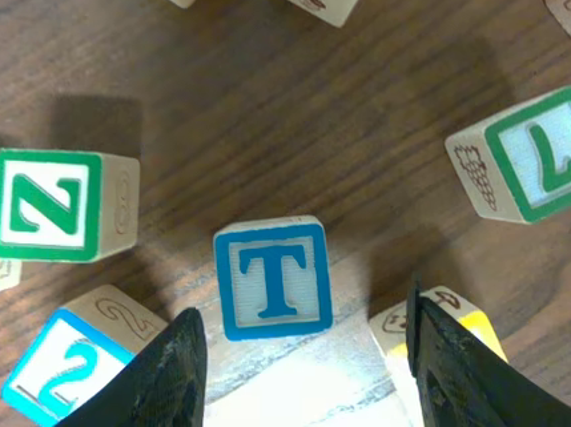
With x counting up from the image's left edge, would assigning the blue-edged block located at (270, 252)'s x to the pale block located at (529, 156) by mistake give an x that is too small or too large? too small
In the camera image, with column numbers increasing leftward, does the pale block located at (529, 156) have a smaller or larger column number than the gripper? smaller
